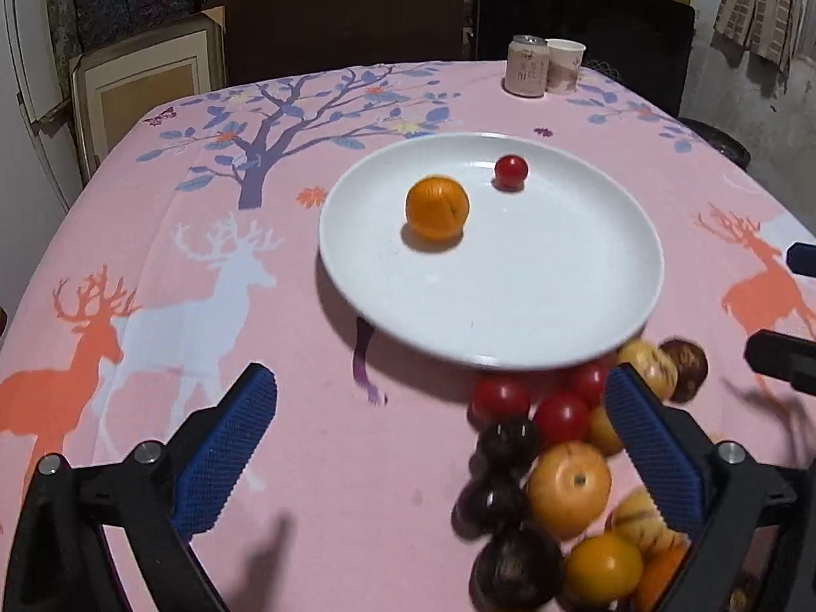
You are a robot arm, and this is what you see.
Question: Determine whether the big orange located at (436, 204) is narrower than 3 cm. True or false?
Answer: false

Question: What distance is the white plate from the camera at? Answer in cm.
Answer: 29.2 cm

Question: How far does the camera sit from the big orange located at (436, 204)? Answer in cm.
Answer: 29.0 cm

Question: Next, the distance between the white plate located at (552, 272) and the big orange located at (436, 204). Answer in cm.
Answer: 9.9 cm

